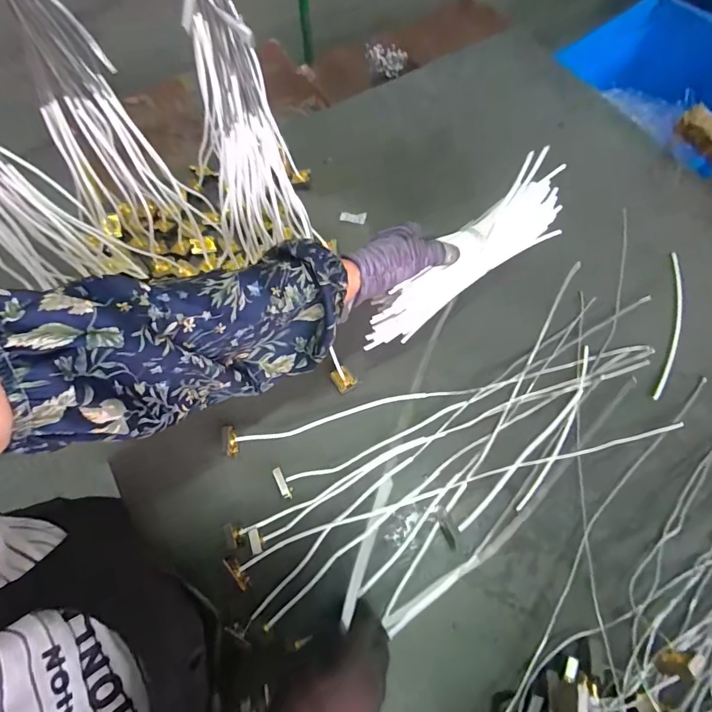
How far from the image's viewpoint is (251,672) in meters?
0.411

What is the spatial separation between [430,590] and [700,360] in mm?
471

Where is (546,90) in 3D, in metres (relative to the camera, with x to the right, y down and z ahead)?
(0.336, -0.469, 0.742)

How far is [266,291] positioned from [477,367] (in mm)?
329

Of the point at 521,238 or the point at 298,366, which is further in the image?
the point at 521,238

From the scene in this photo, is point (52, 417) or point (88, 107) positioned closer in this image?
point (52, 417)

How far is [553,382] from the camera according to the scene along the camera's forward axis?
55.1 centimetres

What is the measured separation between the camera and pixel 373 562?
47.6cm

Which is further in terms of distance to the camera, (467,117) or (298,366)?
(467,117)

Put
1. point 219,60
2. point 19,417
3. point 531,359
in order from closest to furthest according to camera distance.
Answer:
point 19,417
point 219,60
point 531,359

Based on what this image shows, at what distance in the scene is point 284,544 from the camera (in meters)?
0.478

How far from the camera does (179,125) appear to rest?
179.2 centimetres

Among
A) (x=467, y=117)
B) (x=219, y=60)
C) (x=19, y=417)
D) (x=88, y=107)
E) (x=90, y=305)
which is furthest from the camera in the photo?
(x=467, y=117)

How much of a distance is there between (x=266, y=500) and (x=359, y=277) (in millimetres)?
290

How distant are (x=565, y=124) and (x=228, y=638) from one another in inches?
35.90

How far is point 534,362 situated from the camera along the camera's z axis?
0.563m

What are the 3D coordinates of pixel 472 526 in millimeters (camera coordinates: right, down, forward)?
(133, 196, 481)

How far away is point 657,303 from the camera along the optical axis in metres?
0.599

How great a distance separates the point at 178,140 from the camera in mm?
1814

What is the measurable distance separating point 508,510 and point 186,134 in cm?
196.4

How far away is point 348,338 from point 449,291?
0.160 m

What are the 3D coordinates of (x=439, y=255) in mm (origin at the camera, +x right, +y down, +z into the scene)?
(86, -104, 435)

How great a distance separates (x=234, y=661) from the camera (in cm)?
42.2
